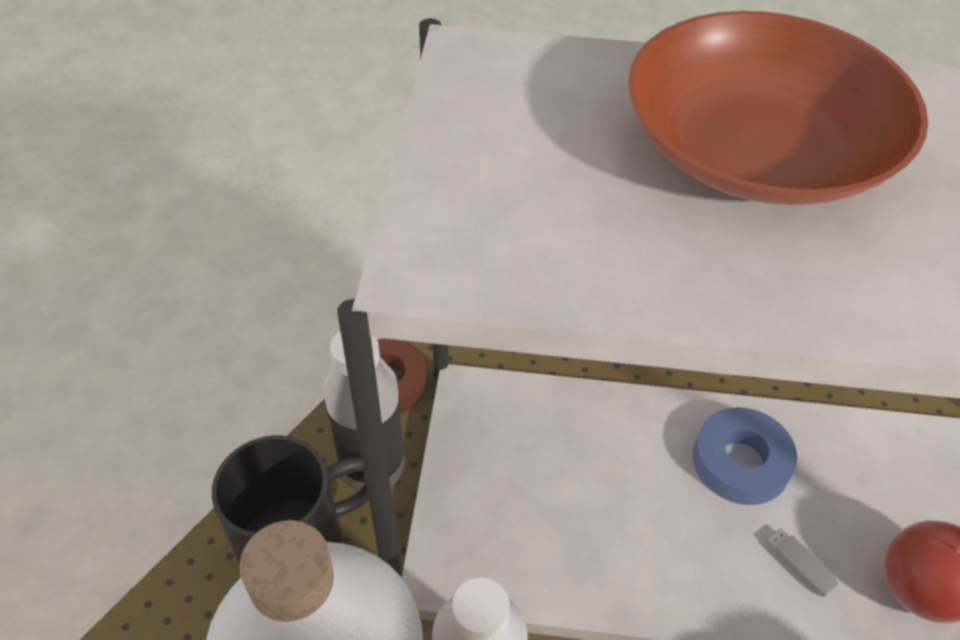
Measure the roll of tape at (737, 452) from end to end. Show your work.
True span ≈ 7.0 cm
Opposite edges: (698, 433), (789, 478)
Span in pixels = √((789 − 698)² + (478 − 433)²) = 102 px
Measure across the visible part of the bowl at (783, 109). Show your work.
True span ≈ 12.9 cm
Opposite edges: (629, 87), (927, 130)
Span in pixels = √((927 − 629)² + (130 − 87)²) = 301 px
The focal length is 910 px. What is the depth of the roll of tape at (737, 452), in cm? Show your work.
Depth = focal length × true span ÷ span in pixels = 910 × 7.0 ÷ 102 = 62.5 cm
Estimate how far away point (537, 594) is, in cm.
60.9
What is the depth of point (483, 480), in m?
0.662
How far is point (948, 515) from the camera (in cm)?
65.0
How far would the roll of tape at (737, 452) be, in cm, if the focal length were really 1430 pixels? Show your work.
Depth = focal length × true span ÷ span in pixels = 1430 × 7.0 ÷ 102 = 98.1 cm
